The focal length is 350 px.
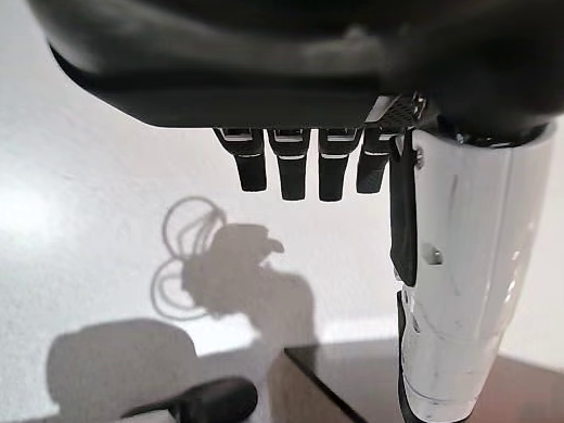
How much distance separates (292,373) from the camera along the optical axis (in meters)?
0.53

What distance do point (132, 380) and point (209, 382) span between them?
10.0cm

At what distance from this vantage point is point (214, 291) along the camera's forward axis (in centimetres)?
54.7

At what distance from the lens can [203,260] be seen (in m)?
0.56

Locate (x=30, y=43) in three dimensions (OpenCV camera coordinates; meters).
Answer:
(-0.400, -0.268, 0.611)

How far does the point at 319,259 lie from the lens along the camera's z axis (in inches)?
23.43

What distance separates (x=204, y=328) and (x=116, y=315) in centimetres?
12.0

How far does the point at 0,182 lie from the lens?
0.54 meters

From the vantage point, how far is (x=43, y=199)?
54.2 centimetres

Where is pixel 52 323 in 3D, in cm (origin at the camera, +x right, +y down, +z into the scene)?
(-30.2, 15.0, 49.4)

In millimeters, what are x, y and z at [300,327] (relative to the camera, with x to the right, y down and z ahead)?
(30, 185, 556)

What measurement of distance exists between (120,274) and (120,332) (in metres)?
0.08

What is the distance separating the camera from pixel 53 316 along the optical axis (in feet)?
1.63

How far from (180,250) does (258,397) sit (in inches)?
9.78

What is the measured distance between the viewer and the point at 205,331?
52.6 centimetres

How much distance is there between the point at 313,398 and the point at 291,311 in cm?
13.3

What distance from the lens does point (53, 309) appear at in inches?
19.67

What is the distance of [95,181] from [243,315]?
30.1 centimetres
